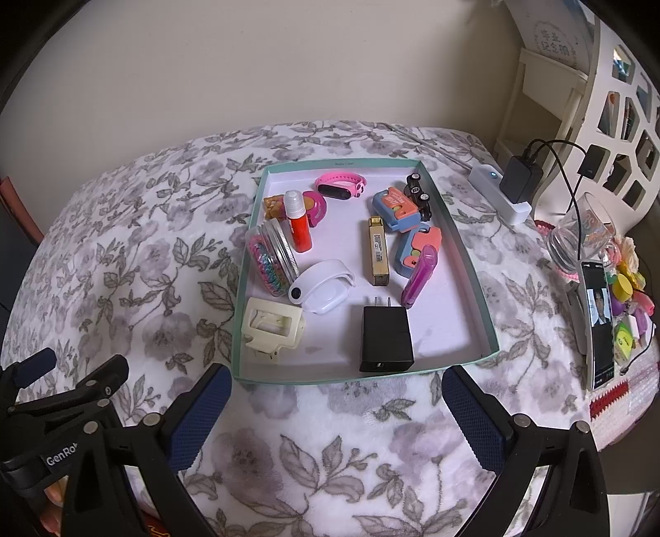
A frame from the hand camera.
What's the distance from my viewpoint to the point at <173, 156>, in centimetres?

45.0

Of the point at <462, 151> and the point at <471, 415>, which is a longer way from the camera?

point at <462, 151>

Let me know the depth of the point at <357, 130>. [centimetres]

44.1

Estimate how far from the lens the point at <270, 283> is. [centimetres]

21.5

Ranking the point at <193, 228> and the point at <386, 332> by distance from the camera, which comes out farther?

point at <193, 228>

